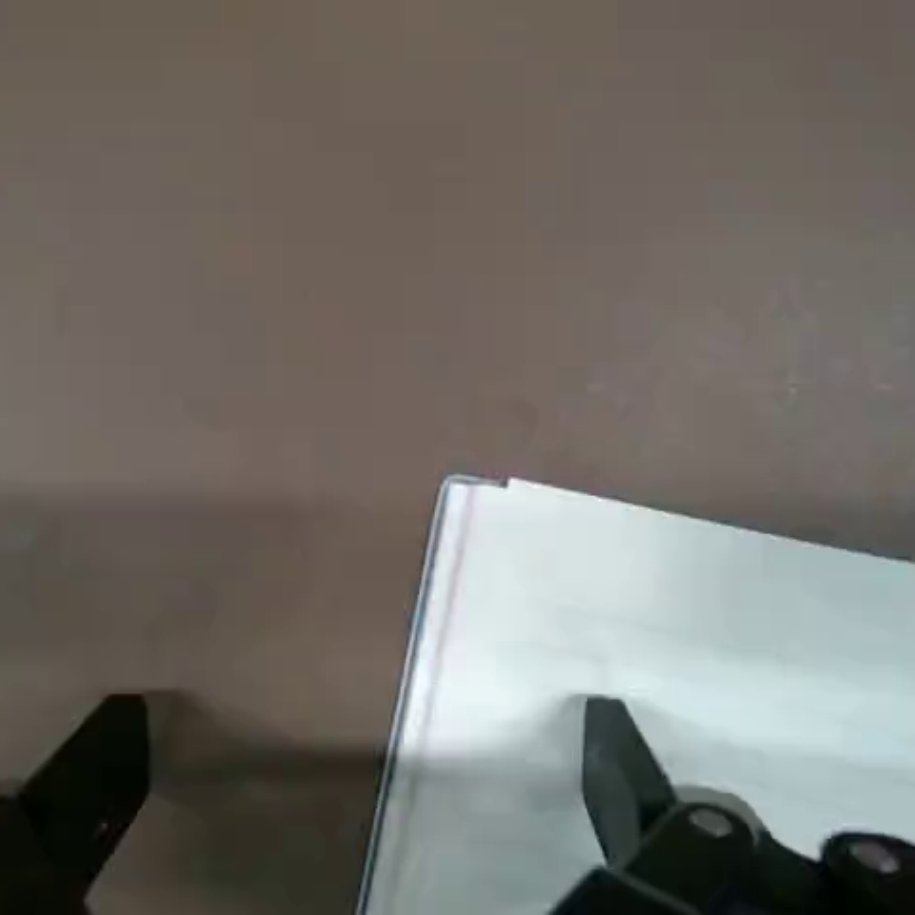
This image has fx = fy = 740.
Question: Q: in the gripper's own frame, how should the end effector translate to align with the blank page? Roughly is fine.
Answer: 9cm to the right, then 1cm up

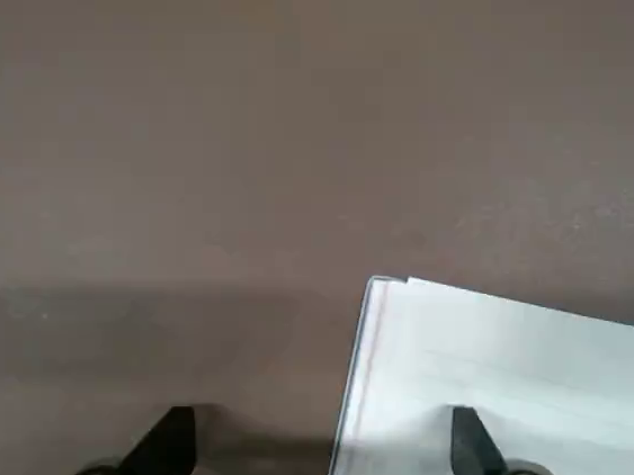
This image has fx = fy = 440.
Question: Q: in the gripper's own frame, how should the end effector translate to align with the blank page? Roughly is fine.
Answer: 9cm to the right, then 1cm up

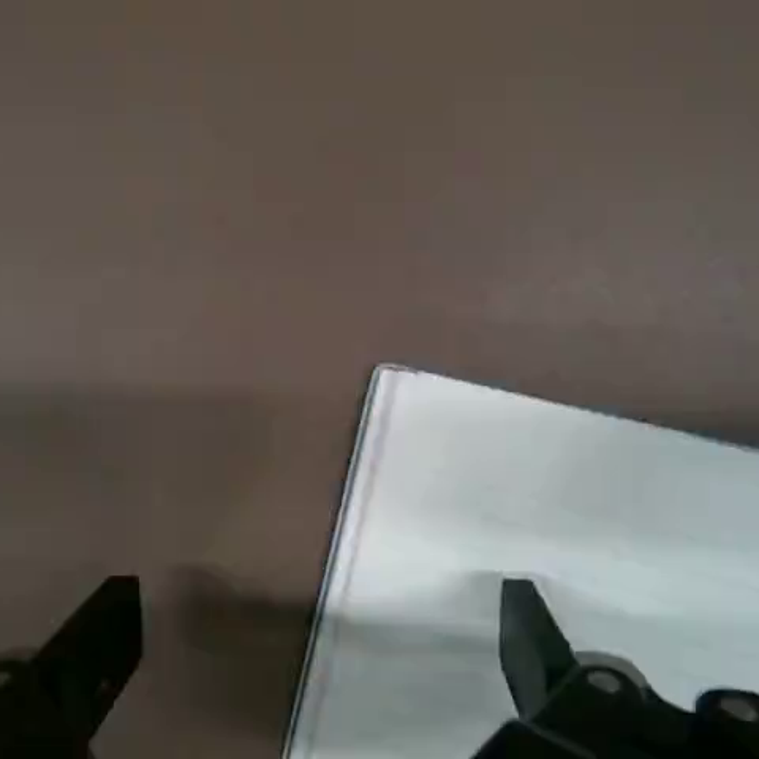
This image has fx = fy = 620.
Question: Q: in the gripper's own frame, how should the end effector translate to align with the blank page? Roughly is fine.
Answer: 9cm to the right, then 1cm up

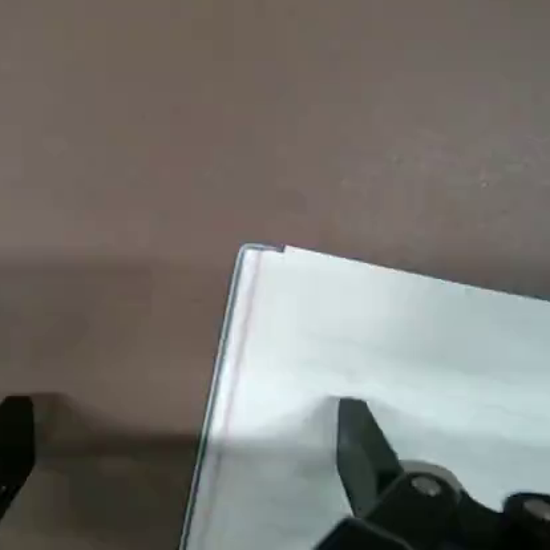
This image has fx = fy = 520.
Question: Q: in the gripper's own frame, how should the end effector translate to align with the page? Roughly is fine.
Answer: 9cm to the right, then 1cm up

